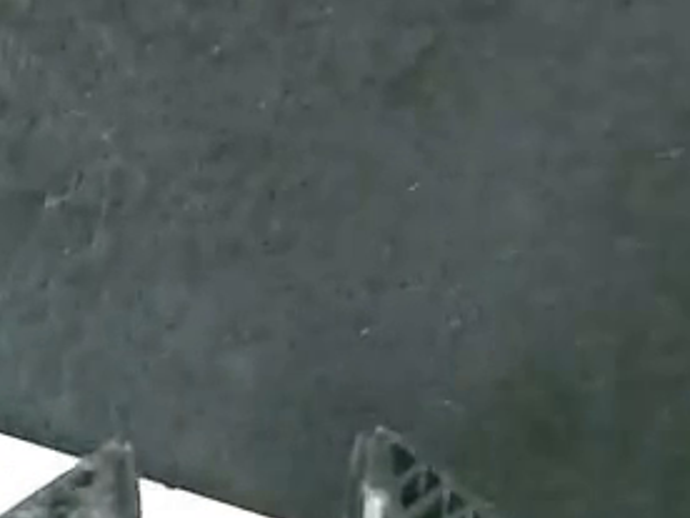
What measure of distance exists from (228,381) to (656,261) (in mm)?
76

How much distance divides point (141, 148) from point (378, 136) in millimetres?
39

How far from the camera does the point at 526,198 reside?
19.5cm

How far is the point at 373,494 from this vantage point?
0.124m

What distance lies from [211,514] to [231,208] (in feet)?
0.160

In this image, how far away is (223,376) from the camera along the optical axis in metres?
0.178

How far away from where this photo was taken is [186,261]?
18.0 cm

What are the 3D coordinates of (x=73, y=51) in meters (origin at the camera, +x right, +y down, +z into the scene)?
(-0.044, -0.033, 0.182)

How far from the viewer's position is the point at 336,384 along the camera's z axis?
0.182m

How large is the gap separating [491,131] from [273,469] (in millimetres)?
68

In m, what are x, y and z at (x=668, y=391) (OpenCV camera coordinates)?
(0.054, 0.022, 0.195)

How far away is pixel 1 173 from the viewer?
0.576 feet

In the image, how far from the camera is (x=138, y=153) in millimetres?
181

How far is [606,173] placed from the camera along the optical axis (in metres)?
0.200

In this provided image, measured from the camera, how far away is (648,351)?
196 mm

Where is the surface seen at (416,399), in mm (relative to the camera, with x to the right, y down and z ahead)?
(12, 23, 185)
